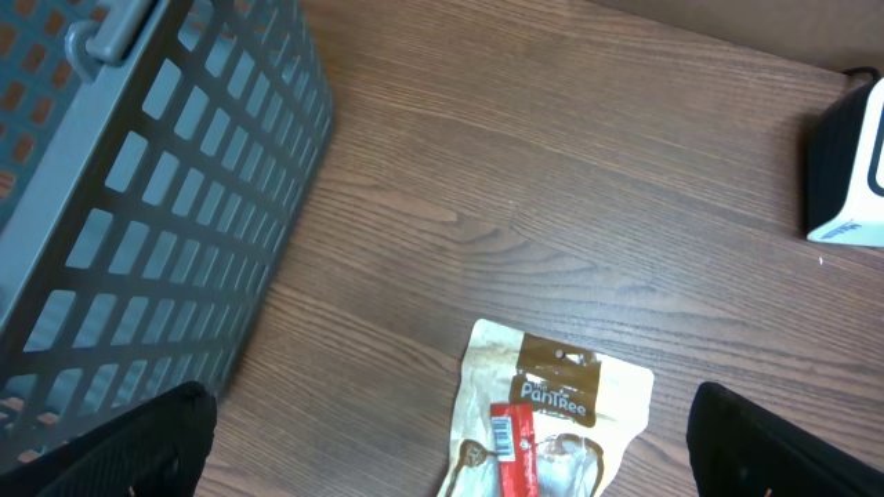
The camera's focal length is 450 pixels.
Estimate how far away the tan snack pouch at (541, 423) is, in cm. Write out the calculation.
True span ≈ 14.7 cm
Endpoints: (454, 407), (632, 440)
Span in the image = √((632 - 454)² + (440 - 407)²) = 181 px
Distance from the camera = focal length × true span / span in the image = 450 × 14.7 / 181 = 36.5 cm
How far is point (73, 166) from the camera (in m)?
0.150
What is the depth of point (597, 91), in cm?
43.2
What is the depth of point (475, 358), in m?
0.385
